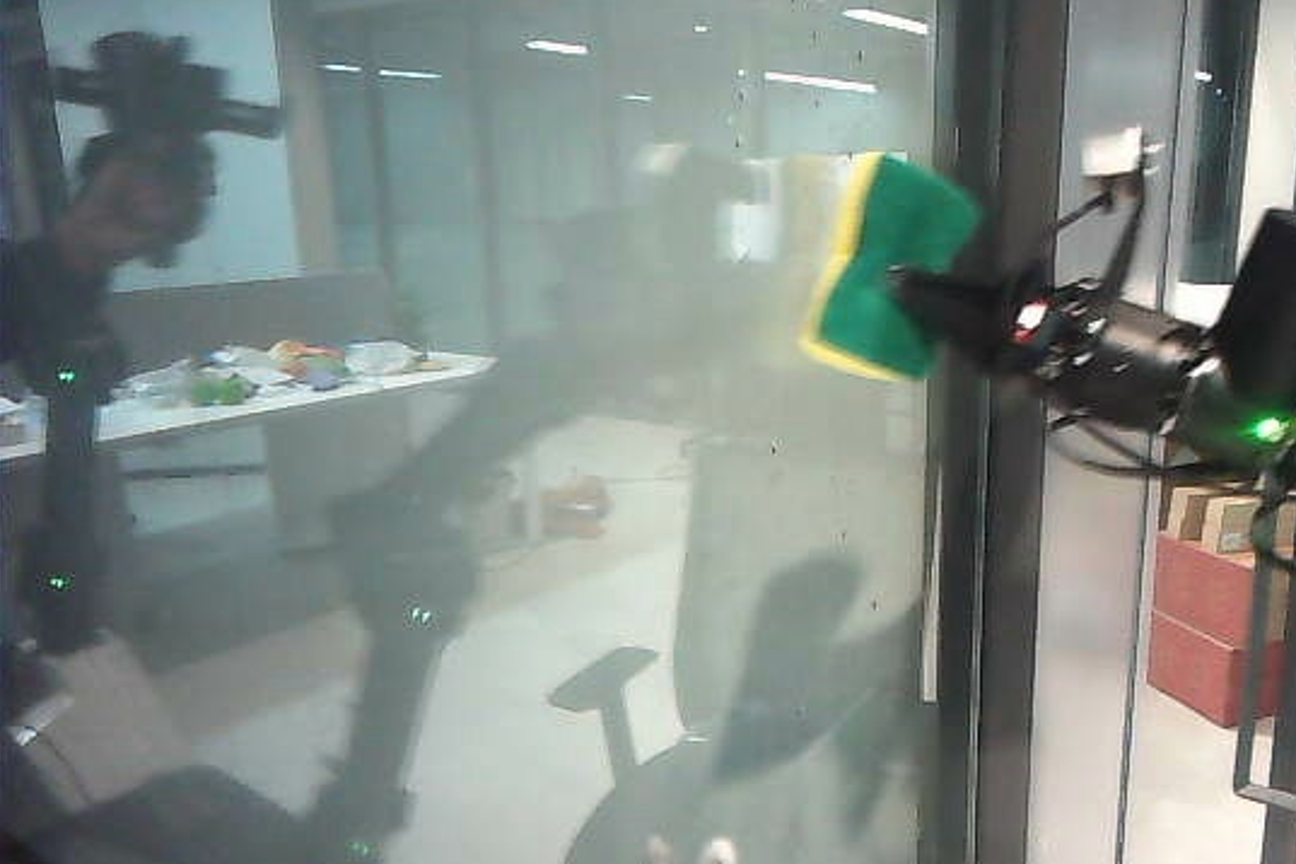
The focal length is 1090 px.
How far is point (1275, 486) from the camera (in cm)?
48.7
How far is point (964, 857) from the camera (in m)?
0.853
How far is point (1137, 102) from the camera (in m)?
0.778
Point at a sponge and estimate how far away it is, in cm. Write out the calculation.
Position in the image: (906, 216)
Endpoints: (858, 372), (923, 170)
Apparent size = sqrt((923 - 858)**2 + (372 - 170)**2) = 212 px
Real size ~ 10.8 cm
Depth = focal length * real size / apparent size = 1090 * 10.8 / 212 = 55.5 cm
